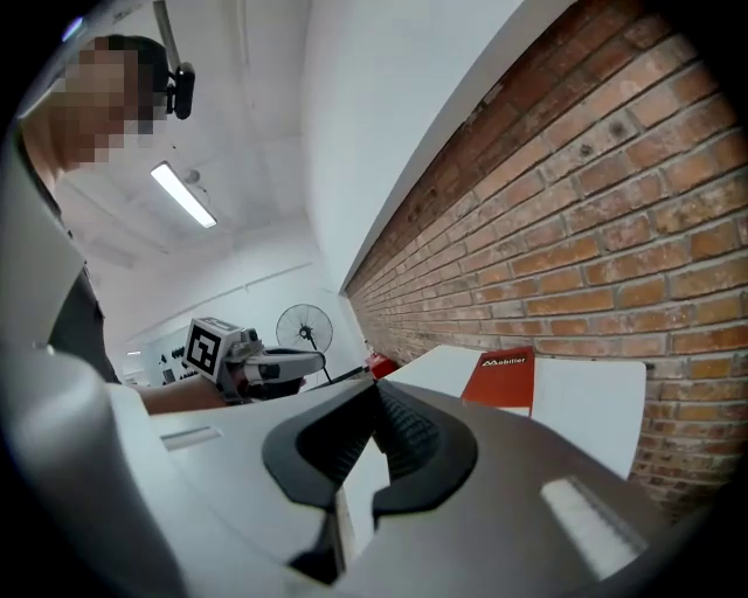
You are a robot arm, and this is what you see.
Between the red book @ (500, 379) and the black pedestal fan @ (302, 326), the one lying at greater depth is the black pedestal fan.
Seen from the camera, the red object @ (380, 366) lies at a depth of 160.6 centimetres.
